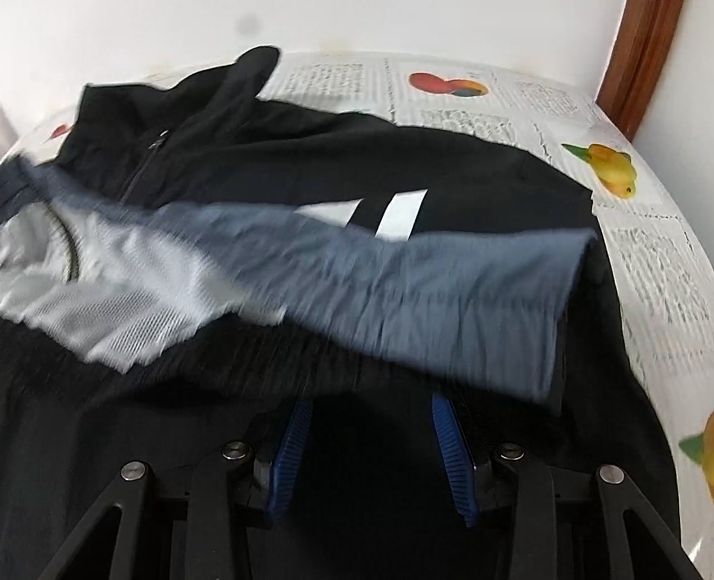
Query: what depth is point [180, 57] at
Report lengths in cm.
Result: 34.5
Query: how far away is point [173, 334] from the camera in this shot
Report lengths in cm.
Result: 14.5
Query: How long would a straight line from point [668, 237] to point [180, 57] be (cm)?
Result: 57.0
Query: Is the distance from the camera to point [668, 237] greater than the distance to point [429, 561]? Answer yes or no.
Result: yes
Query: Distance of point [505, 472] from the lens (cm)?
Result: 7.0
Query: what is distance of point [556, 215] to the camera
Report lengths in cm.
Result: 17.0
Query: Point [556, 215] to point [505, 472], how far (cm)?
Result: 15.2
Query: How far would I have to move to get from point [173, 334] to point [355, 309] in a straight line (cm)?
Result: 8.5
